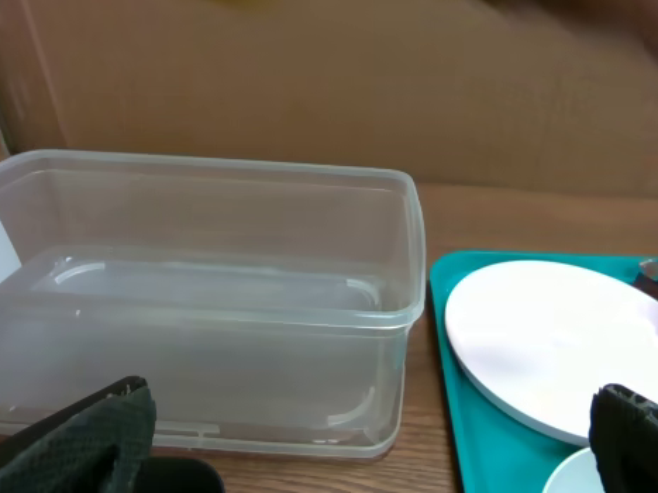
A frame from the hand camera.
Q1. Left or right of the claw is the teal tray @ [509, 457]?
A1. right

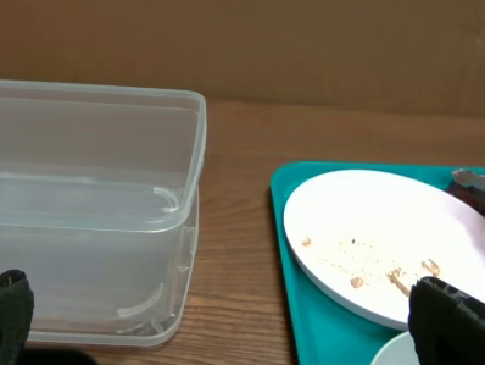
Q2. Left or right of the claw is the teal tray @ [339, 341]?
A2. right

